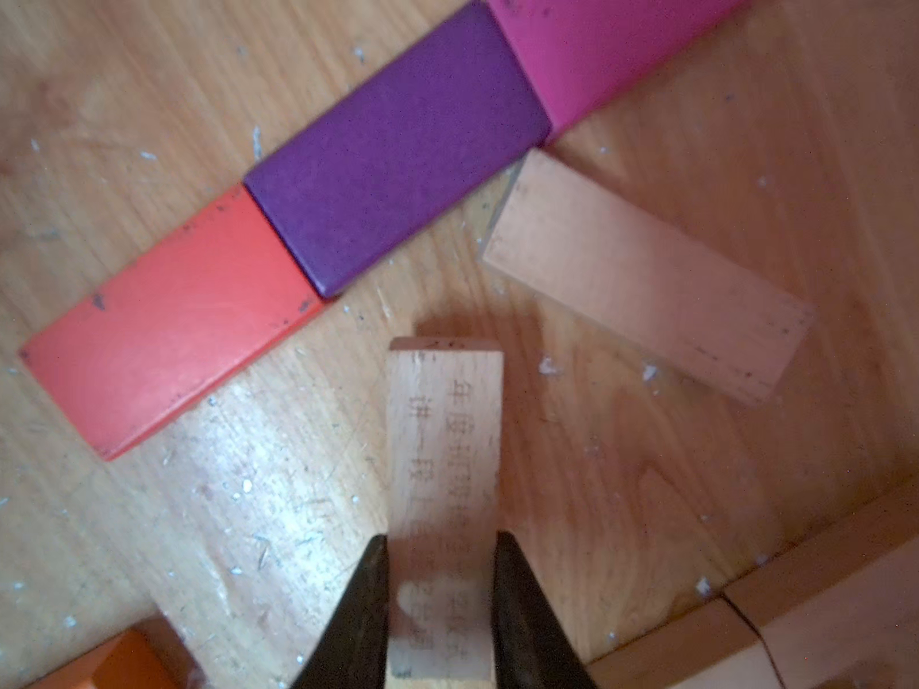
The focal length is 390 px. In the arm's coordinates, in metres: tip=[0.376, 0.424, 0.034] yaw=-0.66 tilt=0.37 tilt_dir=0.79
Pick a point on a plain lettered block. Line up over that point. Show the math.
Plain lettered block: at (446, 429)
Going straight down, the gripper lands at: (444, 555)
Gap right in the image ≈ -0.001 m
Gap up in the image ≈ 0.034 m
Image right, in the arm's axes = (cos(yaw), sin(yaw)) = (cos(-0.66), sin(-0.66)) = (0.790, -0.613)
Image up, in the arm's axes = (-sin(yaw), cos(yaw)) = (0.613, 0.790)
Move = gap right * image right + gap up * image up = -0.001 * (0.790, -0.613) + 0.034 * (0.613, 0.790) = (0.020, 0.027) m
Target = tip + move = (0.376, 0.424) + (0.020, 0.027) = (0.396, 0.451) m
Length of the move = sqrt(0.020^2 + 0.027^2) = 0.034 m
Already lined up (within 0.02 m)? 0.034 >= 0.02, so no
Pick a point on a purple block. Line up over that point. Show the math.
Purple block: at (398, 150)
Going straight down, the gripper lands at: (444, 555)
Gap right in the image ≈ -0.011 m
Gap up in the image ≈ 0.088 m
Image right, in the arm's axes = (cos(yaw), sin(yaw)) = (cos(-0.66), sin(-0.66)) = (0.790, -0.613)
Image up, in the arm's axes = (-sin(yaw), cos(yaw)) = (0.613, 0.790)
Move = gap right * image right + gap up * image up = -0.011 * (0.790, -0.613) + 0.088 * (0.613, 0.790) = (0.045, 0.076) m
Target = tip + move = (0.376, 0.424) + (0.045, 0.076) = (0.421, 0.500) m
Length of the move = sqrt(0.045^2 + 0.076^2) = 0.088 m
Already lined up (within 0.02 m)? 0.088 >= 0.02, so no
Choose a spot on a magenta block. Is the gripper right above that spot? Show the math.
Magenta block: at (606, 47)
Going straight down, the gripper lands at: (444, 555)
Gap right in the image ≈ 0.031 m
Gap up in the image ≈ 0.108 m
Image right, in the arm's axes = (cos(yaw), sin(yaw)) = (cos(-0.66), sin(-0.66)) = (0.790, -0.613)
Image up, in the arm's axes = (-sin(yaw), cos(yaw)) = (0.613, 0.790)
Move = gap right * image right + gap up * image up = 0.031 * (0.790, -0.613) + 0.108 * (0.613, 0.790) = (0.091, 0.066) m
Target = tip + move = (0.376, 0.424) + (0.091, 0.066) = (0.467, 0.490) m
Length of the move = sqrt(0.091^2 + 0.066^2) = 0.112 m
Lined up (within 0.02 m)? 0.112 >= 0.02, so no
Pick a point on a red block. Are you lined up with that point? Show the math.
Red block: at (171, 322)
Going straight down, the gripper lands at: (444, 555)
Gap right in the image ≈ -0.061 m
Gap up in the image ≈ 0.054 m
Image right, in the arm's axes = (cos(yaw), sin(yaw)) = (cos(-0.66), sin(-0.66)) = (0.790, -0.613)
Image up, in the arm's axes = (-sin(yaw), cos(yaw)) = (0.613, 0.790)
Move = gap right * image right + gap up * image up = -0.061 * (0.790, -0.613) + 0.054 * (0.613, 0.790) = (-0.015, 0.080) m
Target = tip + move = (0.376, 0.424) + (-0.015, 0.080) = (0.361, 0.504) m
Length of the move = sqrt((-0.015)^2 + 0.080^2) = 0.081 m
Lined up (within 0.02 m)? 0.081 >= 0.02, so no
